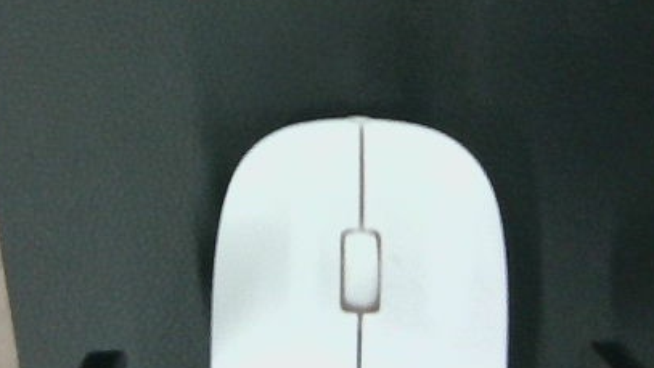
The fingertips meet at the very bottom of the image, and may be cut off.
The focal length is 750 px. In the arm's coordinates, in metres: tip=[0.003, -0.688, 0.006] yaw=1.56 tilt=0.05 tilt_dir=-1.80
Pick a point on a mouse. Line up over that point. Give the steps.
Mouse: at (360, 351)
Where the gripper would land: (349, 363)
Offset right in the image: about 0.002 m
Offset up in the image: about 0.009 m
Image right, in the arm's axes = (cos(yaw), sin(yaw)) = (cos(1.56), sin(1.56)) = (0.011, 1.000)
Image up, in the arm's axes = (-sin(yaw), cos(yaw)) = (-1.000, 0.011)
Move = offset right * image right + offset up * image up = 0.002 * (0.011, 1.000) + 0.009 * (-1.000, 0.011) = (-0.009, 0.002) m
New position = tip + move = (0.003, -0.688) + (-0.009, 0.002) = (-0.006, -0.686) m
Length of the move = sqrt((-0.009)^2 + 0.002^2) = 0.009 m
Lined up before the move (within 0.02 m)? 0.009 < 0.02, so yes
